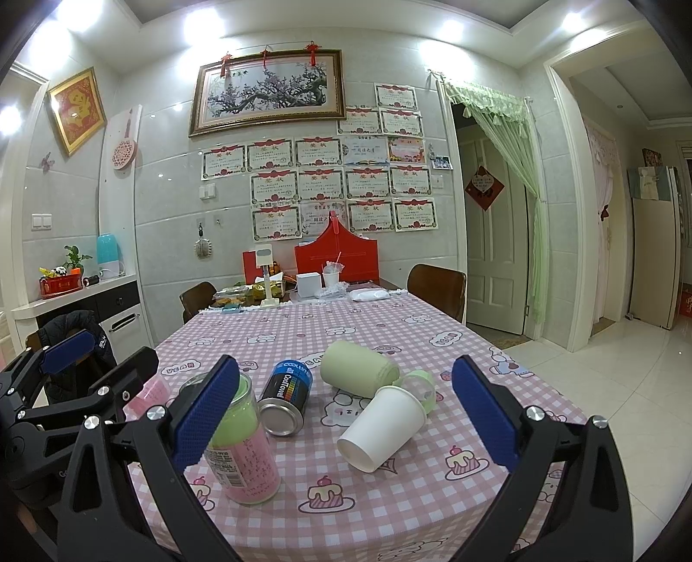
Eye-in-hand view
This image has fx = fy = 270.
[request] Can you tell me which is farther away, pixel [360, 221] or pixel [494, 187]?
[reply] Pixel [494, 187].
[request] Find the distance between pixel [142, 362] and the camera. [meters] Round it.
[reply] About 0.1m.
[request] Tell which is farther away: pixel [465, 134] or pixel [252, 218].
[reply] Pixel [465, 134].
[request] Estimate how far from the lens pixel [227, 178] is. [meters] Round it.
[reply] About 1.4m.
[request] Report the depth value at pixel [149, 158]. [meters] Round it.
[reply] About 1.2m.
